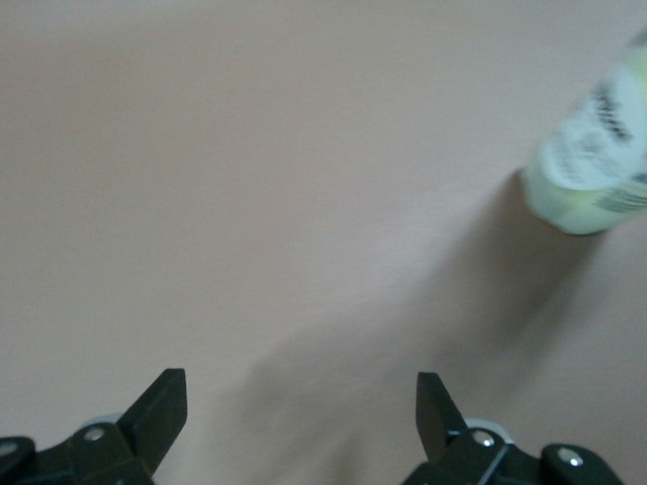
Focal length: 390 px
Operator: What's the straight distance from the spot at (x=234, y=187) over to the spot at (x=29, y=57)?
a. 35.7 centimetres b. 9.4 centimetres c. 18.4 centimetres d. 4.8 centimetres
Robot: c
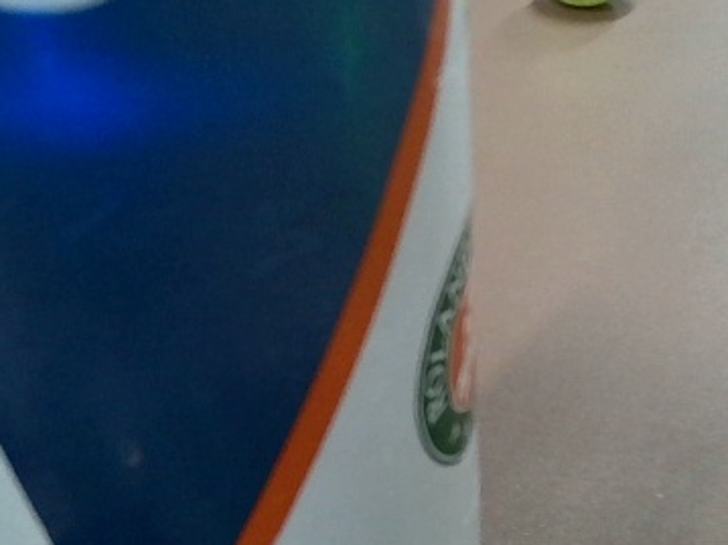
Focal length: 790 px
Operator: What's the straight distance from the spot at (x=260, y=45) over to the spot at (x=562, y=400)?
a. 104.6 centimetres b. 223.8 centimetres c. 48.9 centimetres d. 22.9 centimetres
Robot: d
